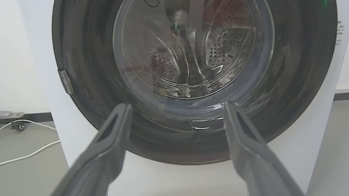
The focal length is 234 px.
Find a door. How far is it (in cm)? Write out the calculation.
Pixel: (307, 54)
Endpoints: (53, 47), (333, 47)
Size in the image = 333 - 53 = 280 px
True size ~ 48.5 cm
Distance = focal length * true size / size in the image = 234 * 48.5 / 280 = 40.5 cm
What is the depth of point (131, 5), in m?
0.412
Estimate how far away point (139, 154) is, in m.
0.492
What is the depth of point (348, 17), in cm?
41.8
